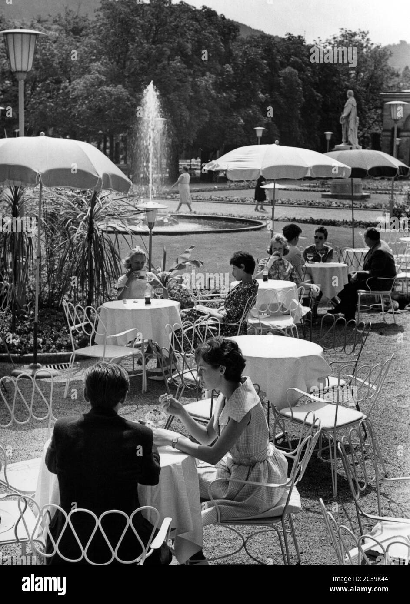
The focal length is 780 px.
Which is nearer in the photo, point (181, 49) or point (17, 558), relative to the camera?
point (17, 558)

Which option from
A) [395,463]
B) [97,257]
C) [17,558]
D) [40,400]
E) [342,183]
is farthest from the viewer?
[342,183]

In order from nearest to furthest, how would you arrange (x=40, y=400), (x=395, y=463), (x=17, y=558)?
(x=17, y=558) < (x=395, y=463) < (x=40, y=400)

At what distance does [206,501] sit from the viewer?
3621 mm

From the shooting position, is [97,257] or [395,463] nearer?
[395,463]

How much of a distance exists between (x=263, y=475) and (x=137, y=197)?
22.8 feet

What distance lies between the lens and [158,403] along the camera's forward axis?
6.43 metres

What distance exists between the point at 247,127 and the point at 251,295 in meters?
43.7

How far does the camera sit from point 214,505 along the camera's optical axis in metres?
3.53

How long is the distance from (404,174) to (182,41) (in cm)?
3345

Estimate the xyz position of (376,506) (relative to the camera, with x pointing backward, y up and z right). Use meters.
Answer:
(-4.57, -1.19, 1.00)

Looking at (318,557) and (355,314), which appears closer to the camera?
(318,557)

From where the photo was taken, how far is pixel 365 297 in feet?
35.6

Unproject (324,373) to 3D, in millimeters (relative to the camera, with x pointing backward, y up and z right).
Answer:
(-5352, -490, 819)

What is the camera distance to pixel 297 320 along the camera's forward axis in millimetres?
8500

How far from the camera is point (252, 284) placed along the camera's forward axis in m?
6.81

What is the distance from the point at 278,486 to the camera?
352 centimetres

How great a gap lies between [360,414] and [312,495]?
1.95 feet

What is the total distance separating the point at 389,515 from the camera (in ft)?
14.4

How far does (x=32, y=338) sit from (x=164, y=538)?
18.5ft

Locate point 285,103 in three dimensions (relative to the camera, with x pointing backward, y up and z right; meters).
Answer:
(-51.00, 12.98, 5.25)

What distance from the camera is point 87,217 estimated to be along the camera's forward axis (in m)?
8.82

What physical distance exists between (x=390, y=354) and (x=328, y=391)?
9.63 ft
